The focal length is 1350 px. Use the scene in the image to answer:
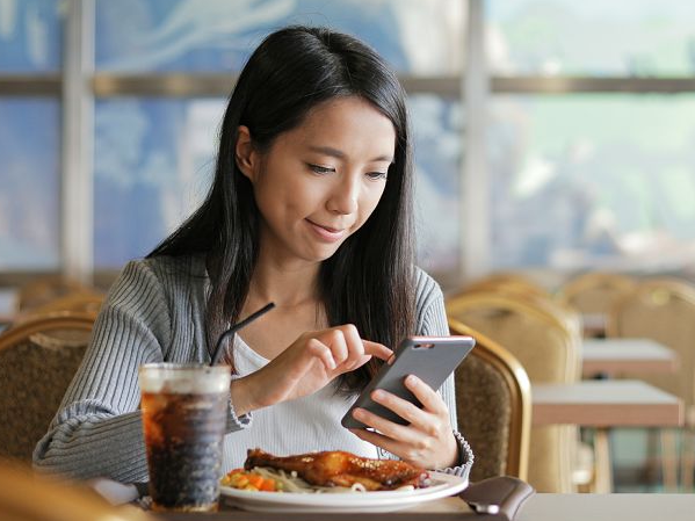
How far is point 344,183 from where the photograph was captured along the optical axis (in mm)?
1662

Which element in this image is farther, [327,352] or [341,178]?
[341,178]

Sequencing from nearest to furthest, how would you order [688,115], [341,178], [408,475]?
[408,475] → [341,178] → [688,115]

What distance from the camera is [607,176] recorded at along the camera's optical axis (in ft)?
22.0

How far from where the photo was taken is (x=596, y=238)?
22.1 ft

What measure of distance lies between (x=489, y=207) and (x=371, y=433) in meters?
5.39

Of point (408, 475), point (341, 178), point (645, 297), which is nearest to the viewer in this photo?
point (408, 475)

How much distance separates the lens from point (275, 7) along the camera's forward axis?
22.3 feet

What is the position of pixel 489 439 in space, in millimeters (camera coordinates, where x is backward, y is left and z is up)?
(-2049, -216, -272)

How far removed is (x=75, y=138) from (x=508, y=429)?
16.7 feet

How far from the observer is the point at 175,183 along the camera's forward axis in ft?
22.3

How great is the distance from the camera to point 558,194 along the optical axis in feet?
22.1

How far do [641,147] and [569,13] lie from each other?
764 millimetres

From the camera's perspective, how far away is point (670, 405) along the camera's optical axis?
2665mm

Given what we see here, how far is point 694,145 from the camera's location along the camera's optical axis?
664 cm

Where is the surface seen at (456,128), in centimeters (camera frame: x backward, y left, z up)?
(-670, -54, 66)

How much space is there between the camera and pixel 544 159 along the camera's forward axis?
6738 mm

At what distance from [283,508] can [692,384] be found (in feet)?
14.0

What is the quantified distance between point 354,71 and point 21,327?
678 millimetres

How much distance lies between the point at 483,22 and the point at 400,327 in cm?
506

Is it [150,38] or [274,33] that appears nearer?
[274,33]

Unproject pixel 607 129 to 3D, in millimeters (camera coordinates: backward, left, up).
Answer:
(-6718, -1300, 656)

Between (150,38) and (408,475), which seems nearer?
(408,475)
